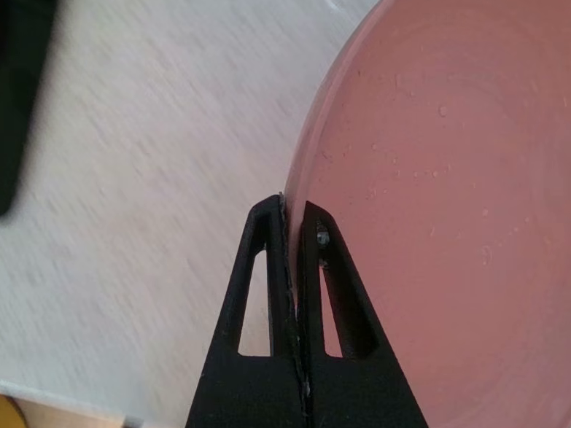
Pixel (x=99, y=396) is less than 60 cm from camera, true?
(a) Yes
(b) No
Answer:
a
Please report the distance between the lens and pixel (x=91, y=46).
(a) 24 cm
(b) 88 cm
(c) 45 cm
(d) 12 cm
Answer:
a
Say how far pixel (x=99, y=396) is from pixel (x=63, y=370).
(a) 1 cm
(b) 5 cm
(c) 10 cm
(d) 3 cm
Answer:
d
At what distance from the camera does pixel (x=503, y=4) appear?
(a) 29 cm
(b) 17 cm
Answer:
b
